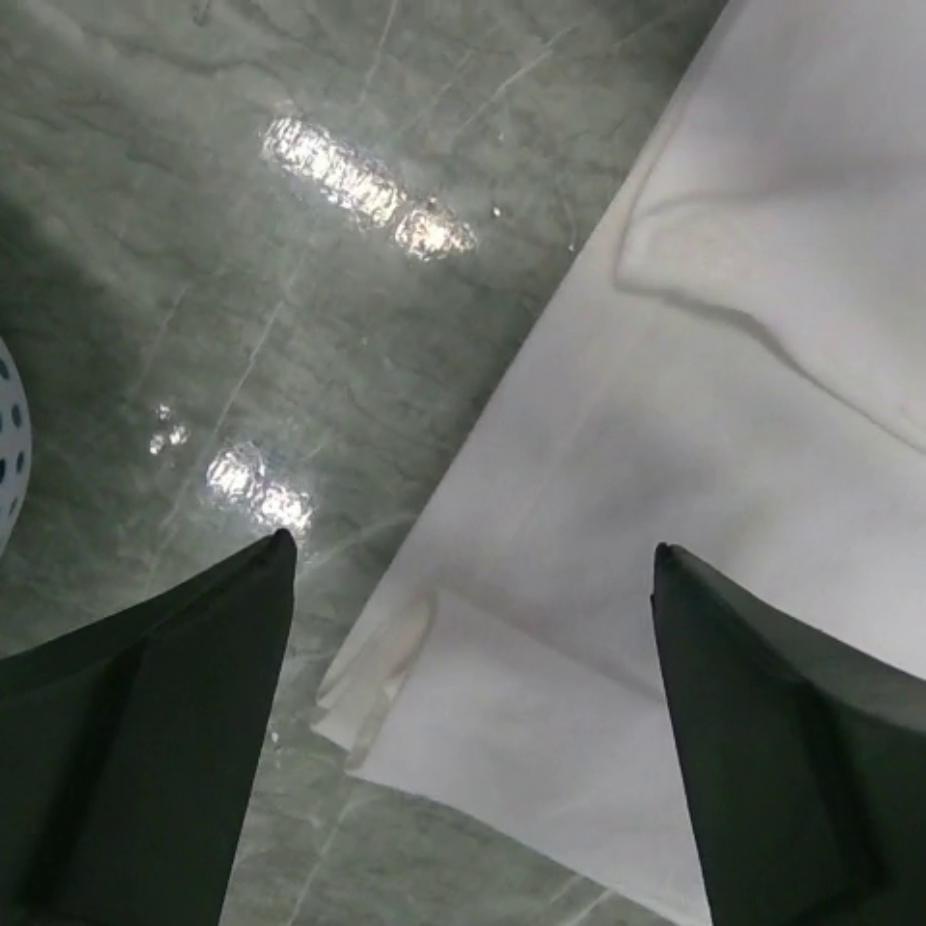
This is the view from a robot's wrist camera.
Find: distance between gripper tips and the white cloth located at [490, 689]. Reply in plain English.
The gap is 3.4 inches.

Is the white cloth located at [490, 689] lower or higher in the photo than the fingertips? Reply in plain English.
In the photo, the white cloth located at [490, 689] appears lower than the fingertips.

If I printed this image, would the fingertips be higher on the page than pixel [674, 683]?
Yes.

